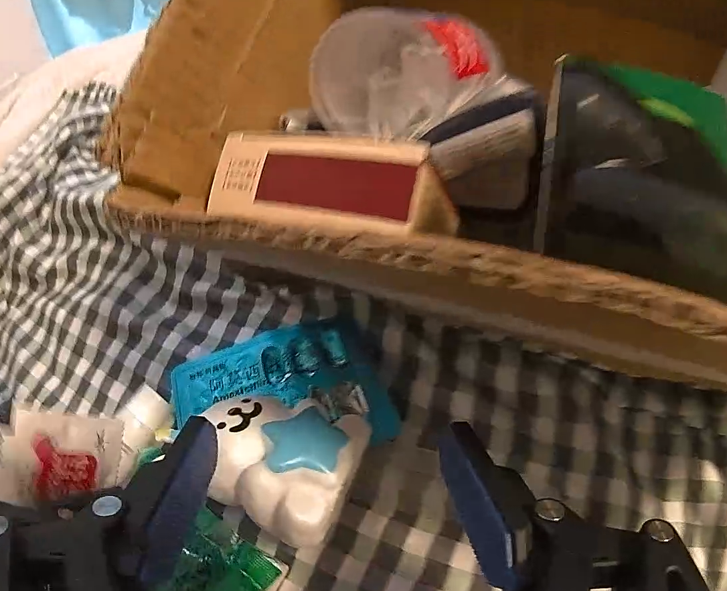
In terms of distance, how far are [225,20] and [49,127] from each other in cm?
33.4

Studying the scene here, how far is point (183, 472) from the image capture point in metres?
0.08

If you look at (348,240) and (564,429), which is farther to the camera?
(564,429)

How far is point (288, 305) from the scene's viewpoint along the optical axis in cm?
20.7

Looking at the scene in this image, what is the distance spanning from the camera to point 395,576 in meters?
0.12

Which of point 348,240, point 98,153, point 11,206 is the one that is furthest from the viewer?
point 11,206

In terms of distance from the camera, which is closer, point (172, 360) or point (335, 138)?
point (335, 138)

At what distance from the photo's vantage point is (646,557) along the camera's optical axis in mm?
54

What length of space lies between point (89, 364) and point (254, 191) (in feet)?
0.52

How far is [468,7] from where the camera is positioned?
215mm

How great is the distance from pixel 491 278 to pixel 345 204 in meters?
0.06

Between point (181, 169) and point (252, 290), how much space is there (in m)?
0.10

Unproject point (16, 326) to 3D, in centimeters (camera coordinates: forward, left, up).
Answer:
(21.7, 24.6, -1.8)

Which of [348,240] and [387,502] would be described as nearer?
[348,240]

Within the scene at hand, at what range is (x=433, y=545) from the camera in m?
0.13

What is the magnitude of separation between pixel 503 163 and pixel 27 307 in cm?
31.0

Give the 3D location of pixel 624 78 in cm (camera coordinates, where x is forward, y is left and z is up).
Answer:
(11.3, -9.6, 7.9)

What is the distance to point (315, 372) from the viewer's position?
0.17 meters

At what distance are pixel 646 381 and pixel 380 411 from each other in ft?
0.41

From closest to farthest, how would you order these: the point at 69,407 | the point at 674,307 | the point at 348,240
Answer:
the point at 674,307 → the point at 348,240 → the point at 69,407

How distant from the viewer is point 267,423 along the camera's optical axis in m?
0.12

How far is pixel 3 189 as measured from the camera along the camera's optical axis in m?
0.23

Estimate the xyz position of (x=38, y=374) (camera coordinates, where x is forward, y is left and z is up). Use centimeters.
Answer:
(19.5, 20.1, -4.7)
